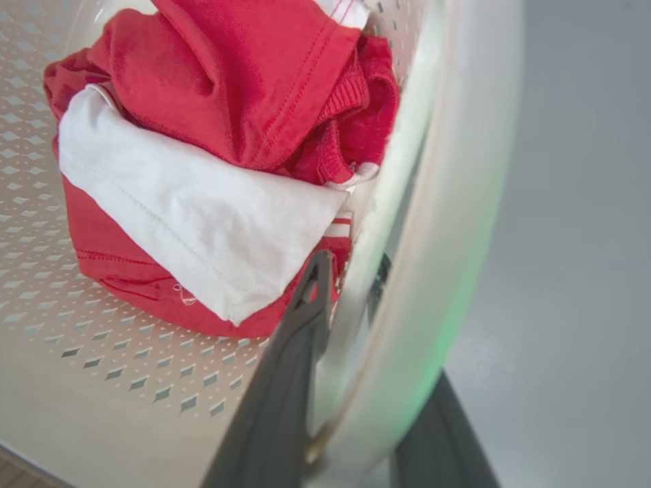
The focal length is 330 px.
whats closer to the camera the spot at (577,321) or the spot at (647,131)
The spot at (647,131)
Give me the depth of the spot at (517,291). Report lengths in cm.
28.1 cm
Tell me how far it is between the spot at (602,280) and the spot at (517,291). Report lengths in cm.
6.6 cm
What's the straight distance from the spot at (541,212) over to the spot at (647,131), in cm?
9.2 cm
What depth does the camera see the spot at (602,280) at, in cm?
26.1 cm
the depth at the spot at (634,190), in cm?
23.8 cm
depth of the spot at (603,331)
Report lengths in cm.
27.0 cm
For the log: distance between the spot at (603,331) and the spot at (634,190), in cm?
12.2 cm
